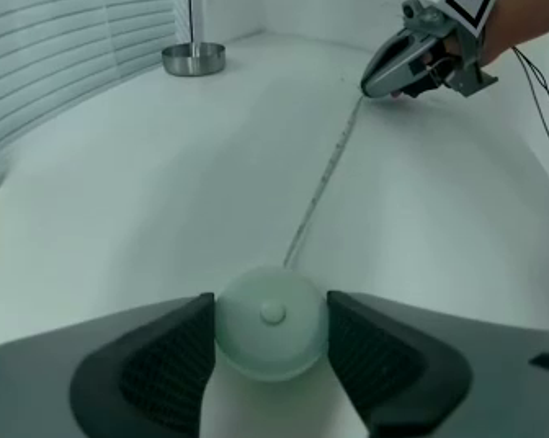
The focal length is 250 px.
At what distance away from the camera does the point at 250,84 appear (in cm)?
31.1

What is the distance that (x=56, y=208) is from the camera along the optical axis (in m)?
0.159

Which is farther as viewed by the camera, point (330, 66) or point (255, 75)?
point (330, 66)

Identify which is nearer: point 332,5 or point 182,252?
point 182,252

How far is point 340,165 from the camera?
211mm

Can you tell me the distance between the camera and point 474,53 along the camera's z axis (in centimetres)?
19.6

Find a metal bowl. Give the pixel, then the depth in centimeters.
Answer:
[193,58], 29.9 centimeters

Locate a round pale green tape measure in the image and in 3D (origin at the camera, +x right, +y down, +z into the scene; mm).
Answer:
(272, 322), at (-1, 43, 102)

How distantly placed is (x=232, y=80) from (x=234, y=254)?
278 millimetres

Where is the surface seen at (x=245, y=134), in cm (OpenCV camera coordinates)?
(-2.8, -8.3, 23.2)

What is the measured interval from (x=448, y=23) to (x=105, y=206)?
0.380 m

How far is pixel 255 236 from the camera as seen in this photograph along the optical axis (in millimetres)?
161

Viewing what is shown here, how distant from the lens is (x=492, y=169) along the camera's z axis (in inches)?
8.71

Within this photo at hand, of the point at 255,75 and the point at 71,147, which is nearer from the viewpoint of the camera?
the point at 71,147

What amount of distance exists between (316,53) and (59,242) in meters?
0.529

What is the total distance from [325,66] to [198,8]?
27.4 centimetres

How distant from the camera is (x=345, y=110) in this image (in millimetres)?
278

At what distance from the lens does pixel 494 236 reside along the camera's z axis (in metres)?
0.166

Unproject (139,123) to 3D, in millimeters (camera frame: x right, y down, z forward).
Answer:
(-150, -101, 237)
